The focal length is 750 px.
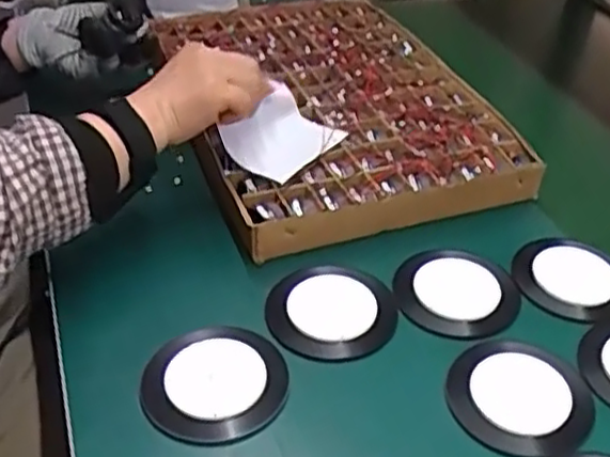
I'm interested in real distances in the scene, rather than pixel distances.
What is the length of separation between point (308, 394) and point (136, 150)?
232mm

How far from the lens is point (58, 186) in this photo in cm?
52.7

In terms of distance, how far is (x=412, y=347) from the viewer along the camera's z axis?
560 mm

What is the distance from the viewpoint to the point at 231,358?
534 mm

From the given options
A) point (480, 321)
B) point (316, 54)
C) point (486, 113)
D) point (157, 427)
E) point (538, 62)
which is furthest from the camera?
point (538, 62)

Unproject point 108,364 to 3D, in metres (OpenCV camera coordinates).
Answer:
(-0.144, 0.100, 0.555)

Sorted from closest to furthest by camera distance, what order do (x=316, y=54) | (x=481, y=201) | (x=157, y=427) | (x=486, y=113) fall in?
(x=157, y=427)
(x=481, y=201)
(x=486, y=113)
(x=316, y=54)

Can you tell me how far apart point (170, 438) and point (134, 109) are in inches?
9.65

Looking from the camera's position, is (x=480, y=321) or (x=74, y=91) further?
(x=74, y=91)

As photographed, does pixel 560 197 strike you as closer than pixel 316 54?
No

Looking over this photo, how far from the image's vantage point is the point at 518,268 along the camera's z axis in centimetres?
62.6

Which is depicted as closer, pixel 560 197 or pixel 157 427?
pixel 157 427

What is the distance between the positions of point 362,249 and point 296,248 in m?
0.063

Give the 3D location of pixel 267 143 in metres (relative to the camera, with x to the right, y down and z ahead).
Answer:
(-0.036, -0.082, 0.729)

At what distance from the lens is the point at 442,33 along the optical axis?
131.6 centimetres

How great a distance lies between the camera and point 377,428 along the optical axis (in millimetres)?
506

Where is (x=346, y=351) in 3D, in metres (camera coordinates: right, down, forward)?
(0.031, 0.092, 0.559)

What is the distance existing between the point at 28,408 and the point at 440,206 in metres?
0.416

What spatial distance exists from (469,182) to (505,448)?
0.261 meters

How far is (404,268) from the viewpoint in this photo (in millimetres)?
619

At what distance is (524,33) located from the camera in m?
1.322

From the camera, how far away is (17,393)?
69.7 cm

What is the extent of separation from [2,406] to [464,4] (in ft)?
3.169
